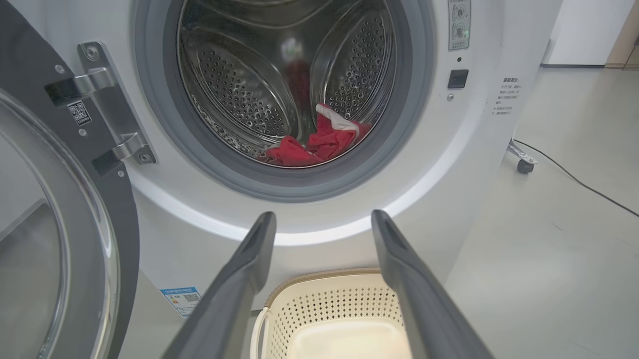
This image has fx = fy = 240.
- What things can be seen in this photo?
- There is a white washing machine with red and white fabric inside, a cream basket, a black cable on the floor, and two gripper fingers.
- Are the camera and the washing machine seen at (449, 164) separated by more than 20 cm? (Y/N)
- Y
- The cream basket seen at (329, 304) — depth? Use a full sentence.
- The cream basket seen at (329, 304) appears at a camera distance of 45.2 cm.
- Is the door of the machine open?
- Yes, it is open.
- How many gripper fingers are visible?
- There are two gripper fingers.
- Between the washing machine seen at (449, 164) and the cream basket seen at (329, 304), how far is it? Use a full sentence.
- Between the cream basket seen at (329, 304) and the washing machine seen at (449, 164), the distance is 32.1 cm.
